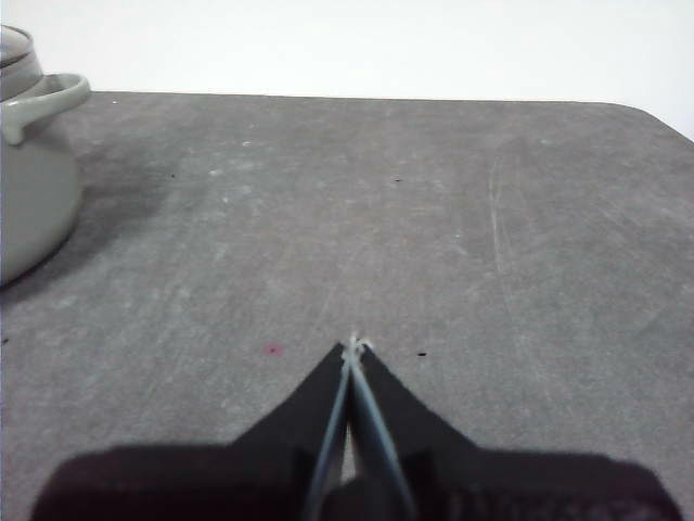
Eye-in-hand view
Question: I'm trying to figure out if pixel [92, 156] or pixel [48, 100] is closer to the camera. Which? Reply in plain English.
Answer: Pixel [48, 100] is closer.

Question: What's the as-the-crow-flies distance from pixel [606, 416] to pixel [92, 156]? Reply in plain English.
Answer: They're about 0.521 m apart.

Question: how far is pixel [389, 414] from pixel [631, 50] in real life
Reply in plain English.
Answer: My estimate is 0.760 m.

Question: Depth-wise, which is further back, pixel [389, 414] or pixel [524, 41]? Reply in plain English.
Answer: Pixel [524, 41] is the more distant one.

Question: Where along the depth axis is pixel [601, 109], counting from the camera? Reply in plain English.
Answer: Close to 0.702 m.

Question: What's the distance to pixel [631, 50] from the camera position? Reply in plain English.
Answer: 0.673 m or so.

